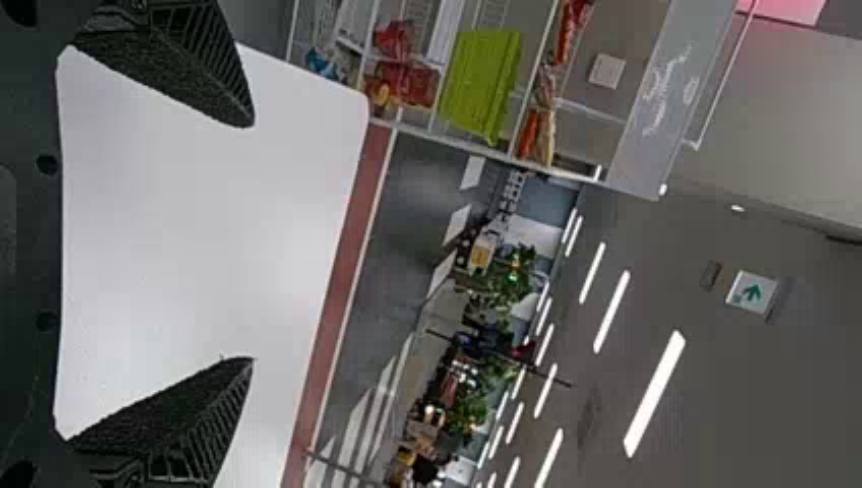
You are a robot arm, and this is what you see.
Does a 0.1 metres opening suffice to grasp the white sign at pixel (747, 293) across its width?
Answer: No.
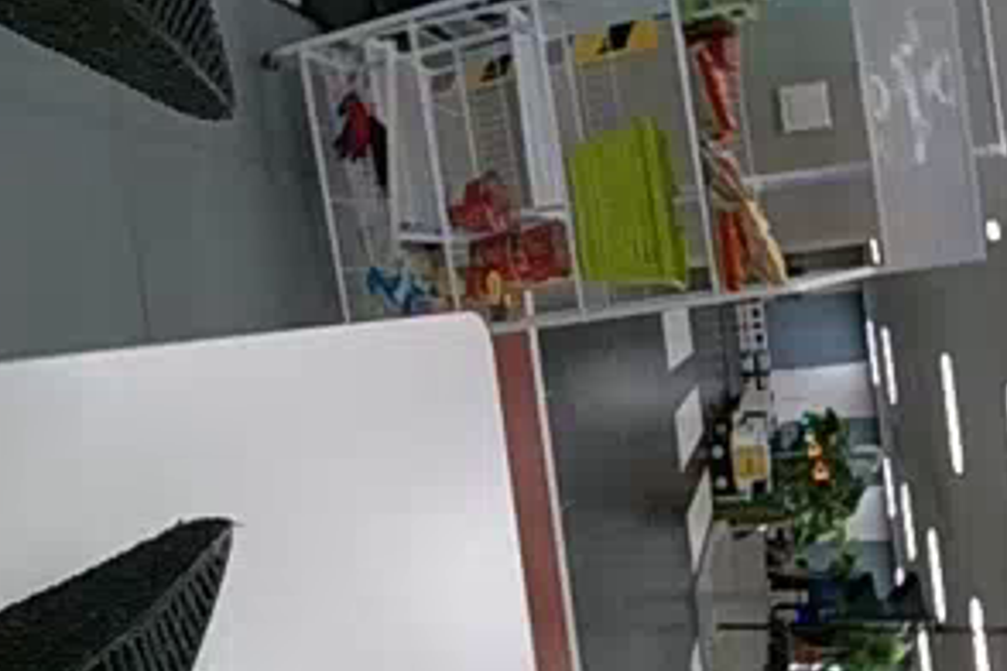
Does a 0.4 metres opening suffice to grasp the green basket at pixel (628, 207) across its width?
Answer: Yes.
